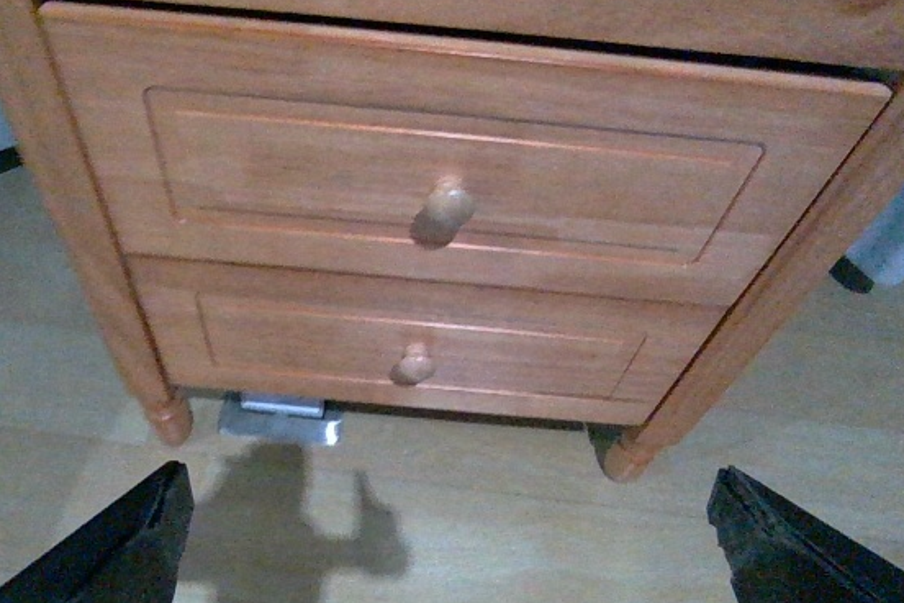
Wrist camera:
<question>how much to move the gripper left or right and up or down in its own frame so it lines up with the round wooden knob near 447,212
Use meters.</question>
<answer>0.019 meters right, then 0.029 meters down</answer>
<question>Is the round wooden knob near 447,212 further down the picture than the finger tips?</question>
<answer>no</answer>
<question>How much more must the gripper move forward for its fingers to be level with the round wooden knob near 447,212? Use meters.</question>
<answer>0.228 meters</answer>
